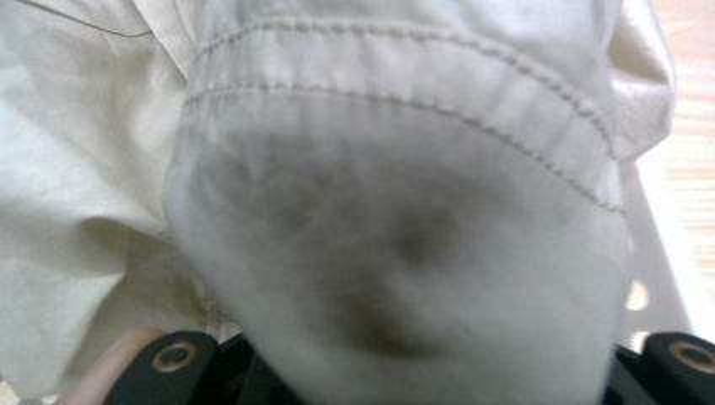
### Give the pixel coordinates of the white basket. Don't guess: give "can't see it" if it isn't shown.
(666, 253)

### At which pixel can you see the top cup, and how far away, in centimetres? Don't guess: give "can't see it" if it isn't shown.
can't see it

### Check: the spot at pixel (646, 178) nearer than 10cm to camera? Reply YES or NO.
NO

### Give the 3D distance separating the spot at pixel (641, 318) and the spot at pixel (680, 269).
3.8cm

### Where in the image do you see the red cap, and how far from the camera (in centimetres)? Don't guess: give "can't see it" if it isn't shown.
can't see it

